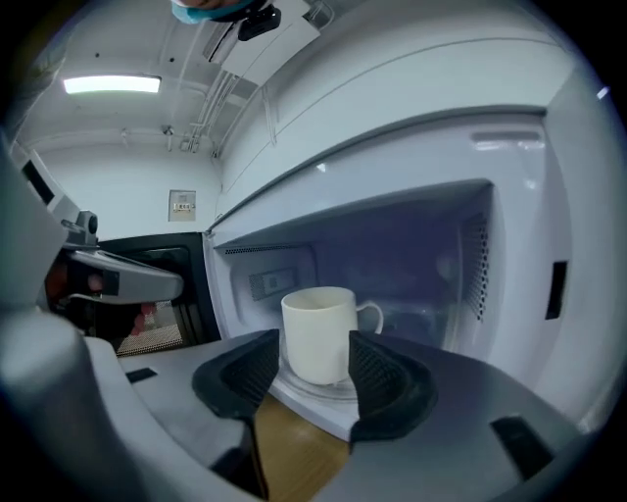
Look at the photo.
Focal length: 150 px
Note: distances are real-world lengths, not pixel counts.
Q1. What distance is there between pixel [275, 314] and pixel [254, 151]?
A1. Approximately 182.6 centimeters.

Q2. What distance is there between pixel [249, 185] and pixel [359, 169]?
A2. Approximately 183.0 centimeters.

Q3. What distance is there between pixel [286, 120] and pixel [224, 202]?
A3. Approximately 165.1 centimeters.

